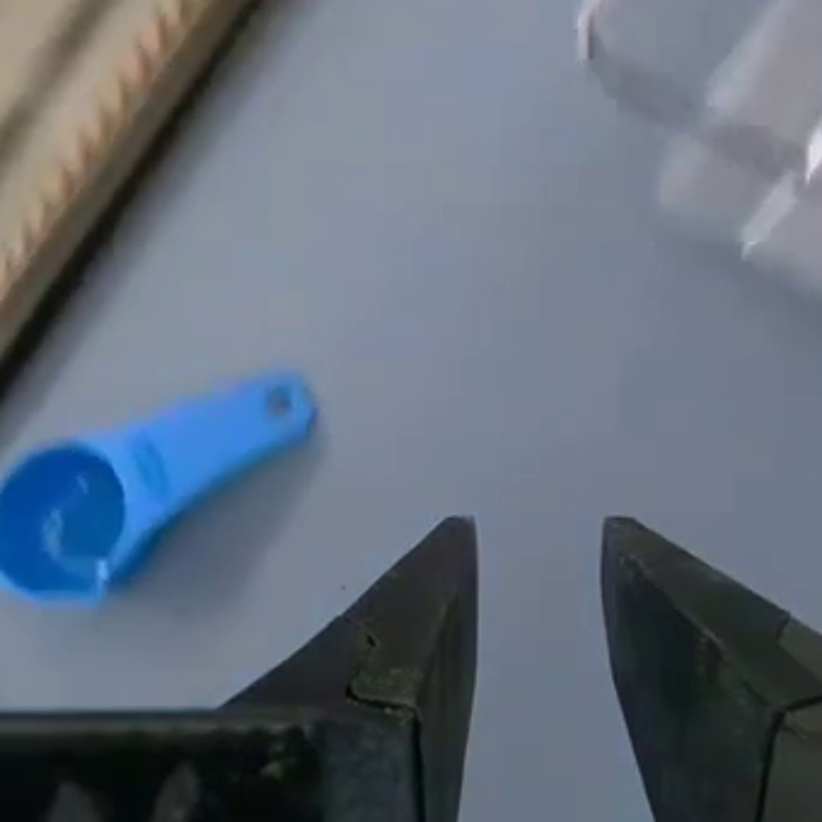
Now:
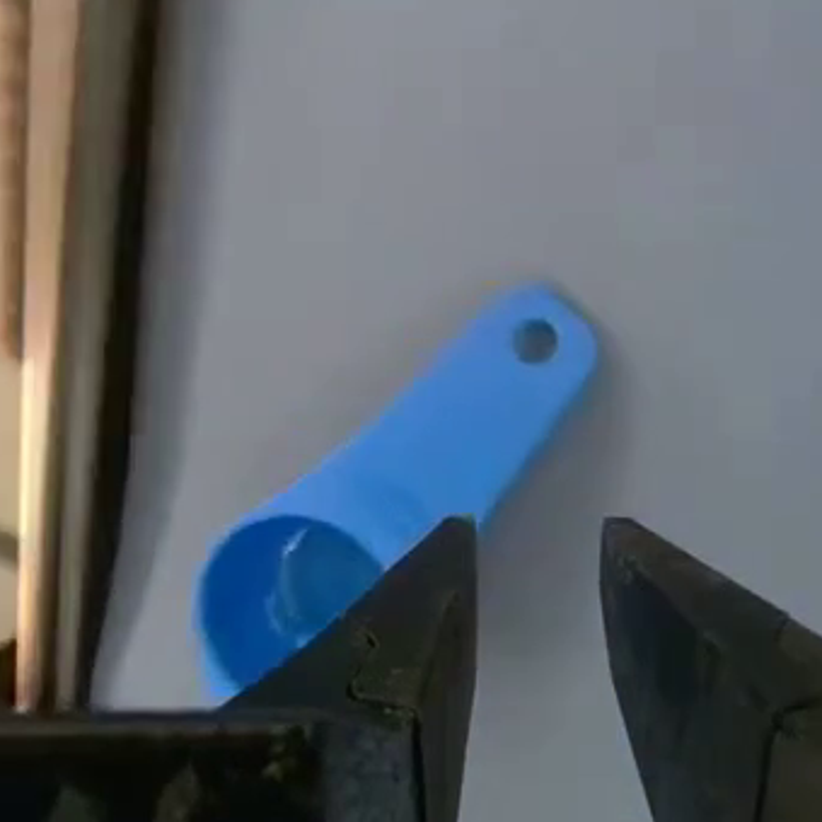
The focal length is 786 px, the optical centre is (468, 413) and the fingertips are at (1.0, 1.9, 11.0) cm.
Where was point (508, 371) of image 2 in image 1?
[256, 411]
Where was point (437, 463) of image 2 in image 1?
[196, 448]
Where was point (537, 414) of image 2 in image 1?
[260, 439]
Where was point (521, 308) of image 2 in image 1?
[278, 377]
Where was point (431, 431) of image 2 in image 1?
[192, 425]
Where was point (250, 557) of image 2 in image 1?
[45, 483]
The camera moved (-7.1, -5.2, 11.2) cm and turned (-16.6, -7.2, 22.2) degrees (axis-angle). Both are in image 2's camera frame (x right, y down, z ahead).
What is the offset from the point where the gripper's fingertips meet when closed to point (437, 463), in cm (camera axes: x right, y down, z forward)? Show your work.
Same point in image 1: (196, 448)
Lens distortion: small
Corrected for the turn = (196, 448) rotated by (16.6, 7.2, -22.2) degrees = (287, 306)
Disparity in y = 306 - 463 = -157 px
Pixels from centre = 306 - 413 = -107 px
Depth = (focal length * move down - pixels from centre * move ahead) / disparity = (786 * (-5.2) - (-107) * 11.2) / (-157) = (-4087.2 - (-1198.4)) / (-157) = -2888.8 / (-157) = 18.4 cm
Right of the camera = (x - centre x) * depth / focal length = (437 - 468) * 18.4 / 786 = -0.7 cm
Down from the camera = (y - centre y) * depth / focal length = (463 - 413) * 18.4 / 786 = 1.2 cm
Offset = (right, down, depth) - fingertips = (-0.7, 1.2, 18.4) - (1.0, 1.9, 11.0) = (-1.7, -0.7, 7.4) cm
Between the fingers? no
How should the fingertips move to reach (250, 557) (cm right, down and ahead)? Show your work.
Same point in image 1: (45, 483)
Lens distortion: small
Corrected for the turn = (45, 483) rotated by (16.6, 7.2, -22.2) degrees = (178, 389)
Disparity in y = 389 - 557 = -168 px
Pixels from centre = 389 - 413 = -24 px
Depth = (focal length * move down - pixels from centre * move ahead) / disparity = (786 * (-5.2) - (-24) * 11.2) / (-168) = (-4087.2 - (-268.8)) / (-168) = -3818.4 / (-168) = 22.7 cm
Right of the camera = (x - centre x) * depth / focal length = (250 - 468) * 22.7 / 786 = -6.3 cm
Down from the camera = (y - centre y) * depth / focal length = (557 - 413) * 22.7 / 786 = 4.2 cm
Offset = (right, down, depth) - fingertips = (-6.3, 4.2, 22.7) - (1.0, 1.9, 11.0) = (-7.3, 2.3, 11.7) cm
Between the fingers? no
